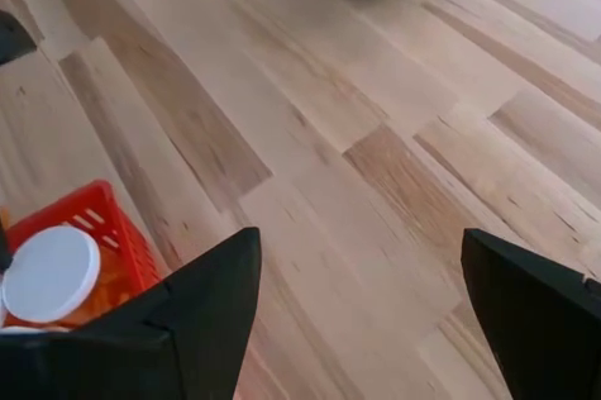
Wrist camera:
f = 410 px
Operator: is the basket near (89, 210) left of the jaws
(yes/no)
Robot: Yes.
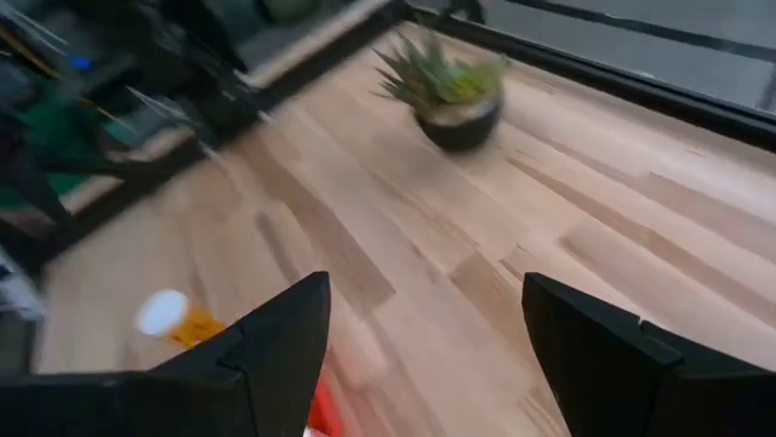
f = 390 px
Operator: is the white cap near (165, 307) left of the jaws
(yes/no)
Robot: Yes.
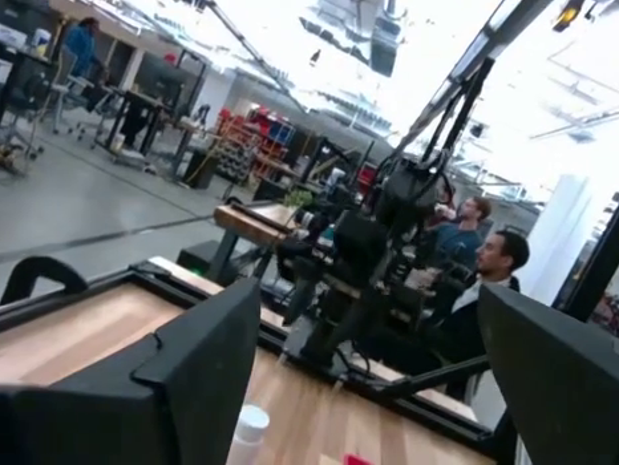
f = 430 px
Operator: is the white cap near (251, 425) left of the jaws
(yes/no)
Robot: Yes.
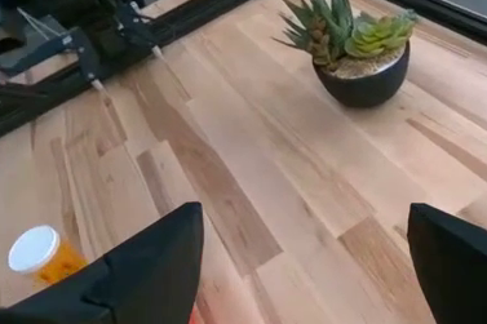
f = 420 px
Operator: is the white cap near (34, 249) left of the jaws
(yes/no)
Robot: Yes.
